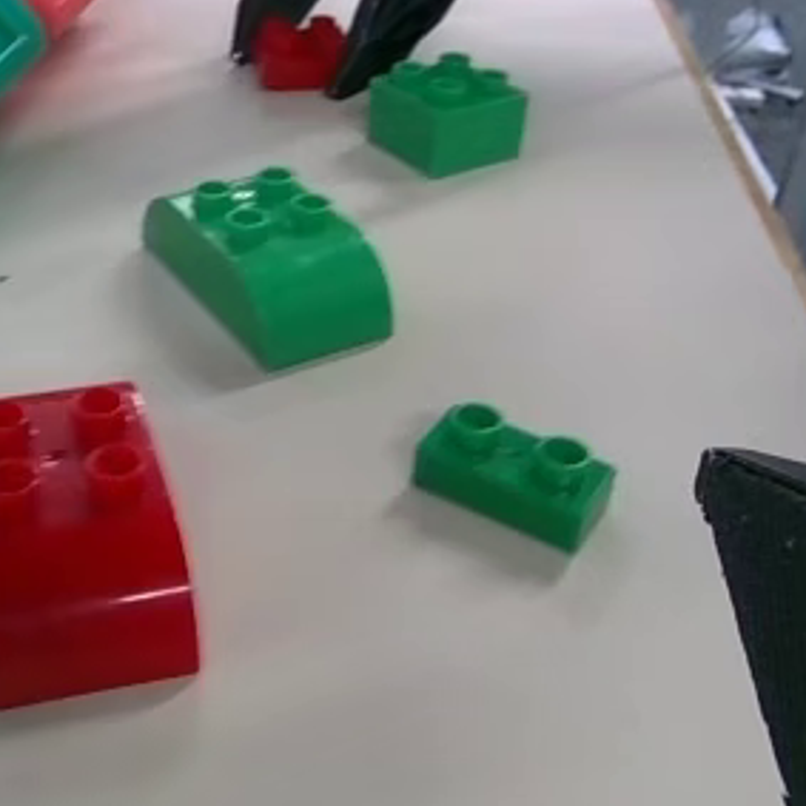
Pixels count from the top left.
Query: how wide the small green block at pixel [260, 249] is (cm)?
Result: 3.4 centimetres
